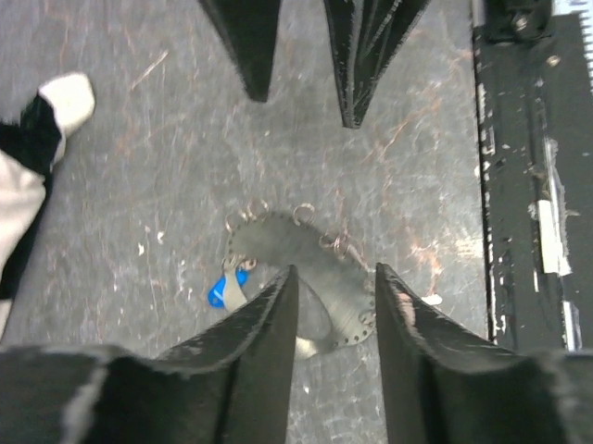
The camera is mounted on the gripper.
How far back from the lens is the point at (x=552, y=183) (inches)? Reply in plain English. Seen from the camera, the point at (x=552, y=183) lies at a depth of 14.0 in.
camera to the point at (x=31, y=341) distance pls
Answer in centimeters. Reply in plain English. Looking through the camera, the point at (x=31, y=341) is about 44.0 cm away.
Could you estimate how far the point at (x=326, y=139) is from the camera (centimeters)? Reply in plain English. The point at (x=326, y=139) sits 43.0 cm from the camera.
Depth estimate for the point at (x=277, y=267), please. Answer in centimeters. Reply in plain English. Relative to the camera, the point at (x=277, y=267) sits at a depth of 40.0 cm.
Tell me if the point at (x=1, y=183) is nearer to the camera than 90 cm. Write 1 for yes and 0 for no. 1
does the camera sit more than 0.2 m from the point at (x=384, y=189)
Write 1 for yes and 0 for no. 1
